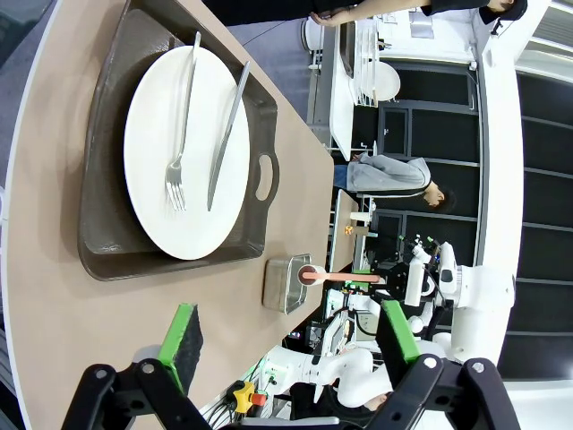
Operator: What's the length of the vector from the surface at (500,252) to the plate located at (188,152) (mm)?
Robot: Around 4266 millimeters
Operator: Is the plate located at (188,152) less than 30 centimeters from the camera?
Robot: No
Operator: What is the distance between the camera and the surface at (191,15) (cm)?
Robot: Around 30.6 centimeters
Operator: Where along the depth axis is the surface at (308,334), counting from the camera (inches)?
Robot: Around 116.5 inches
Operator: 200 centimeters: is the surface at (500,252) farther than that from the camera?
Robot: Yes
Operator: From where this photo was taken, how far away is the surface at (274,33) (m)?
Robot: Around 2.681 meters
